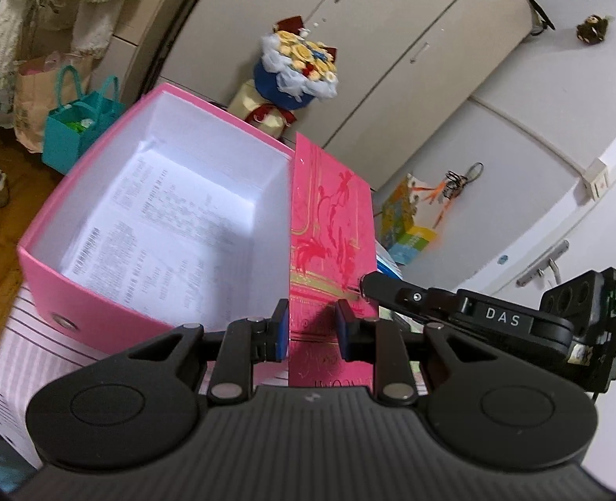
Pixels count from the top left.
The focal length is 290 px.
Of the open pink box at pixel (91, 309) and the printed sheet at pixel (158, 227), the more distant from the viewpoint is the printed sheet.
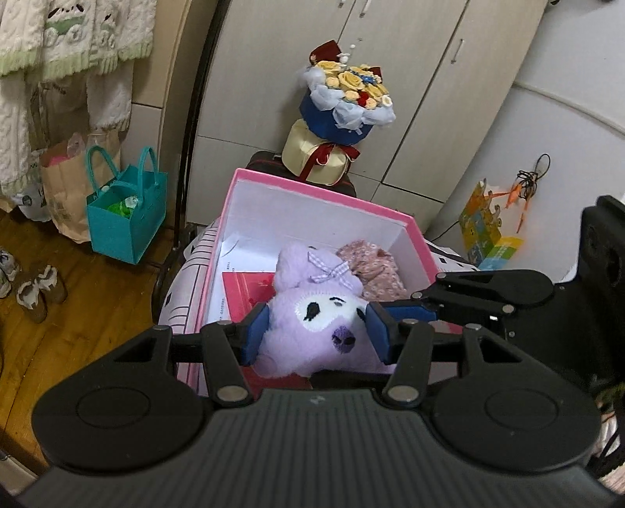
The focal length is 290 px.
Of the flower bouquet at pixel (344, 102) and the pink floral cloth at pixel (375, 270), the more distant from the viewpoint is the flower bouquet.
